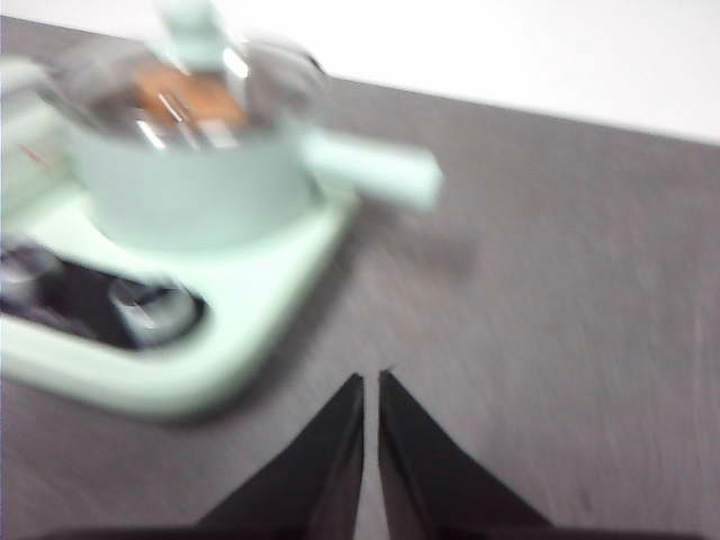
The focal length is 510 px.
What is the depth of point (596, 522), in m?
0.256
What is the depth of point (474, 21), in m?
0.628
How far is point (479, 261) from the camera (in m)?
0.414
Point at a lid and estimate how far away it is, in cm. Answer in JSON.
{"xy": [198, 89], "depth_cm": 29.3}
